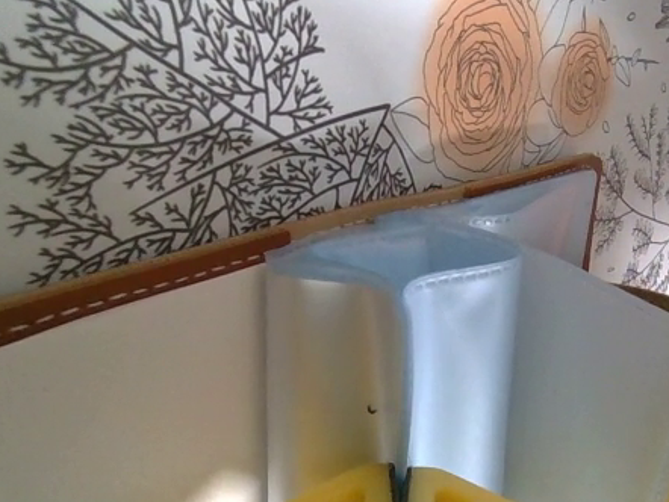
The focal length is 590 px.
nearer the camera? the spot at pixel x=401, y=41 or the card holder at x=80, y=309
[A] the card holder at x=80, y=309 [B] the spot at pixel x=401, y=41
[A]
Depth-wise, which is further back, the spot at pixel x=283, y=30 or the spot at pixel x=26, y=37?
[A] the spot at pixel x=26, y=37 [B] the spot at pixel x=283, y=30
[B]
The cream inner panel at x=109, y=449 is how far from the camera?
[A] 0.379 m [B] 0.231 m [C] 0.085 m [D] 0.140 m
[C]
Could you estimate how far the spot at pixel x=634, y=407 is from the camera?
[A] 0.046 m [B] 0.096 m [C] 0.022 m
[B]
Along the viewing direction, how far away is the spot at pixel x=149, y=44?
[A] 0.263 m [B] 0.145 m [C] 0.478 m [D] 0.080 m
[D]
